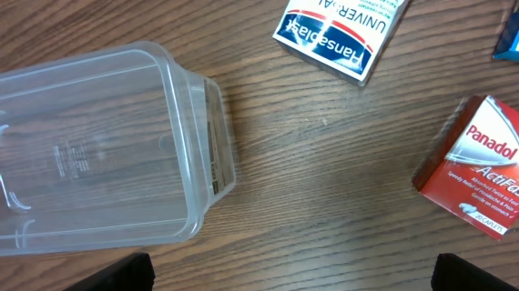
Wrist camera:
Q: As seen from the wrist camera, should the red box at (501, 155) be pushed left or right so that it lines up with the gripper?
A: left
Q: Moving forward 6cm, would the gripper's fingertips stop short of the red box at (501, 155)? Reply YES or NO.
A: YES
